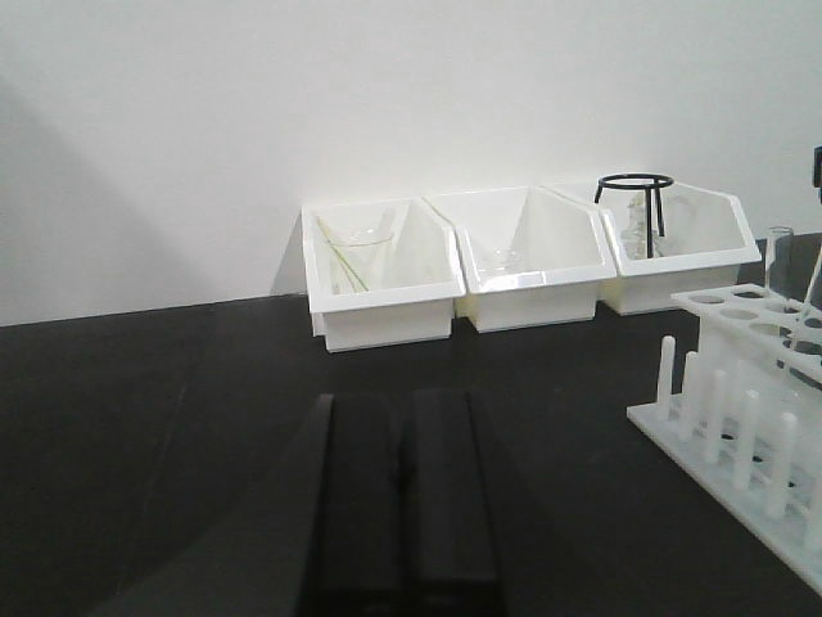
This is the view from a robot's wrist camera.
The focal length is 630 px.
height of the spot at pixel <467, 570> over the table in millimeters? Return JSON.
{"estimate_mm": 216}
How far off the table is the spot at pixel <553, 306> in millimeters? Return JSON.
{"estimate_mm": 22}
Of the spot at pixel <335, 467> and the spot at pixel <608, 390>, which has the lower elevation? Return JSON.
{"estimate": "spot at pixel <608, 390>"}
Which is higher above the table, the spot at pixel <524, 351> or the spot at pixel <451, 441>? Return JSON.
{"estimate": "spot at pixel <451, 441>"}
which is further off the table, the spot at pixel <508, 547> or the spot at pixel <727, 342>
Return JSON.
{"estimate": "spot at pixel <508, 547>"}
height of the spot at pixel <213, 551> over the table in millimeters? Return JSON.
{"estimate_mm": 220}
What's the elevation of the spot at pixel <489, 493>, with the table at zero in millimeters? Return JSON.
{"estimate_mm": 214}
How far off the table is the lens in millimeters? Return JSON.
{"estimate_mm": 269}
